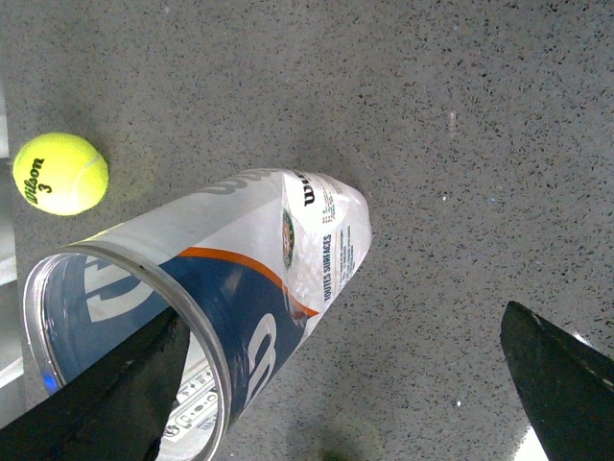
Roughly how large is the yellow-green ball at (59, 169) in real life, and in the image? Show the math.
True size ≈ 6.8 cm
Opposite edges: (42, 135), (80, 212)
Apparent size = √((80 - 42)² + (212 - 135)²) = 86 px
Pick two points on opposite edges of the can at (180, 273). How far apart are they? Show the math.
True size ≈ 7.3 cm
Opposite edges: (119, 225), (287, 358)
Apparent size = √((287 - 119)² + (358 - 225)²) = 214 px
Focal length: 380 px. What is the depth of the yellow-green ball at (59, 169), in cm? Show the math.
Distance = focal length × true size / apparent size = 380 × 6.8 / 86 = 30.0 cm
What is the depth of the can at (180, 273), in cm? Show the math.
Distance = focal length × true size / apparent size = 380 × 7.3 / 214 = 13.0 cm
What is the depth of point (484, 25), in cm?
24.1
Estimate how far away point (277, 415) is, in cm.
36.4
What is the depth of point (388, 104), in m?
0.269
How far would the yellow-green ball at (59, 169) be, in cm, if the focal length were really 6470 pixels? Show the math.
Distance = focal length × true size / apparent size = 6470 × 6.8 / 86 = 511.6 cm
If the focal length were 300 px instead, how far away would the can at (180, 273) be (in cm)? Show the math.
Distance = focal length × true size / apparent size = 300 × 7.3 / 214 = 10.2 cm
